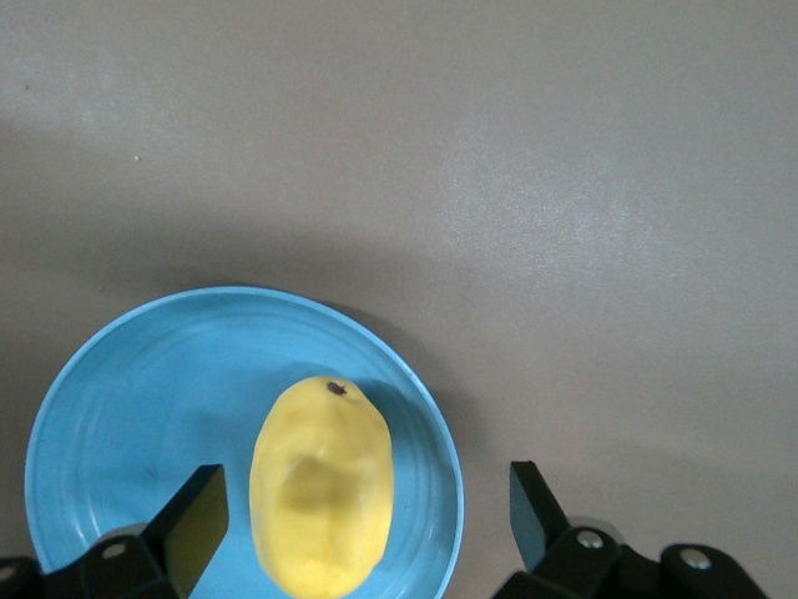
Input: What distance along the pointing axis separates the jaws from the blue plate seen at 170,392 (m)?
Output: About 0.065 m.
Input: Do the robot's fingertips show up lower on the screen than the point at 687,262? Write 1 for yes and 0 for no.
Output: 1.
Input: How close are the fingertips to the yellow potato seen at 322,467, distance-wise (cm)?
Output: About 1.7 cm.
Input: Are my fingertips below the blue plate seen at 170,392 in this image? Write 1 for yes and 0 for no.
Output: 1.
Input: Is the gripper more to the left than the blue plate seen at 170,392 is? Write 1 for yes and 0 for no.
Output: 0
